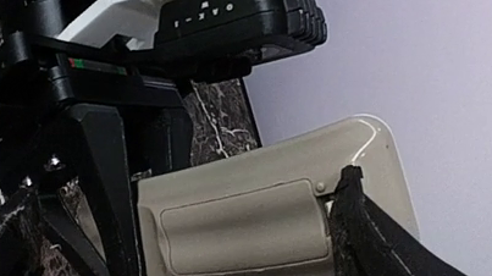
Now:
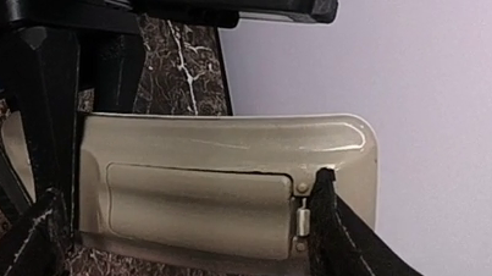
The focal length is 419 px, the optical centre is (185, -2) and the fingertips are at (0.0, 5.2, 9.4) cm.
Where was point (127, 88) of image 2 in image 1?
[178, 155]
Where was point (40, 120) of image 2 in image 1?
[95, 184]
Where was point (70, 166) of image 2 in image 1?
[130, 222]
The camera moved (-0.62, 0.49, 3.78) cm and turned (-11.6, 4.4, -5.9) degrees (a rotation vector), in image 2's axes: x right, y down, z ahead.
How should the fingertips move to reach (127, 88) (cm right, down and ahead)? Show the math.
Same point in image 1: (178, 155)
Lens distortion: too large to triangulate
Depth ≈ 15.6 cm
Right of the camera = (x − centre x) × depth / focal length = (127 − 185) × 15.6 / 419 = -2.2 cm
Down from the camera = (y − centre y) × depth / focal length = (88 − (-2)) × 15.6 / 419 = 3.4 cm
From the fingertips = (right, down, depth) − fingertips = (-2.2, 3.4, 15.6) − (0.0, 5.2, 9.4) = (-2.2, -1.8, 6.2) cm
Would closing now pinch that exact spot? no
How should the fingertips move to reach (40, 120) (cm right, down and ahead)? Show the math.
Same point in image 1: (95, 184)
Lens distortion: too large to triangulate
Depth ≈ 11.5 cm
Right of the camera ≈ -4.3 cm
Down from the camera ≈ 3.6 cm
From the fingertips = (right, down, depth) − fingertips = (-4.3, 3.6, 11.5) − (0.0, 5.2, 9.4) = (-4.3, -1.6, 2.1) cm
Would closing now pinch that exact spot? no
